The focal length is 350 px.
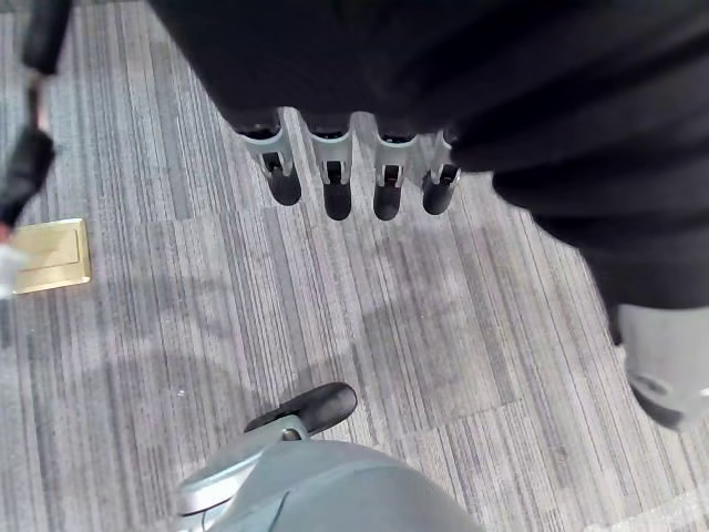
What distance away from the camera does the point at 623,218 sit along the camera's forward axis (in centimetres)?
8.3

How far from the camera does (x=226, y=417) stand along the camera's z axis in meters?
0.562

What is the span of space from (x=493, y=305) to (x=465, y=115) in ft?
2.101

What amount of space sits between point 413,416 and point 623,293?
545mm

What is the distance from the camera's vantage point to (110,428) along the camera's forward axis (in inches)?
20.90

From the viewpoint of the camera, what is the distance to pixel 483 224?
27.07 inches

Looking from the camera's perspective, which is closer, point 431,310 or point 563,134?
point 563,134

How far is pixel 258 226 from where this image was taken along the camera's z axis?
0.631 m

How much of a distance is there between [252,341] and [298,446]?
0.370 meters

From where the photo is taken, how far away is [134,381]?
1.809 ft

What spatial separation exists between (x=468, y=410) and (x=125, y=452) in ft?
1.833

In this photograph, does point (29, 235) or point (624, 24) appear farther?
point (29, 235)

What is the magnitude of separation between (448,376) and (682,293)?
1.822ft

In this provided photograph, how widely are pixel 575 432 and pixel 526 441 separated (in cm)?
9.7

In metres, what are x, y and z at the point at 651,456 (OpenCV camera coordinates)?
(0.542, 0.320, 0.646)

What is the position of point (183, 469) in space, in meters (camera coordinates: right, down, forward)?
(-0.278, 0.284, 0.535)

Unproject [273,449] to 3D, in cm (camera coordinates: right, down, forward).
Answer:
(-6.9, 12.6, 26.6)

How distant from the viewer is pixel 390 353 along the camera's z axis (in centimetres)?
62.0

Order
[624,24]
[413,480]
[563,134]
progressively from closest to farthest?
[624,24]
[563,134]
[413,480]

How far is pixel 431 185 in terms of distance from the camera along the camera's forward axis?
0.156 m

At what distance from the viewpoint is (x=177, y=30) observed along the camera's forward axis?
0.201 ft

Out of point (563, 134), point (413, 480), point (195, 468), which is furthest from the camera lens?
point (195, 468)
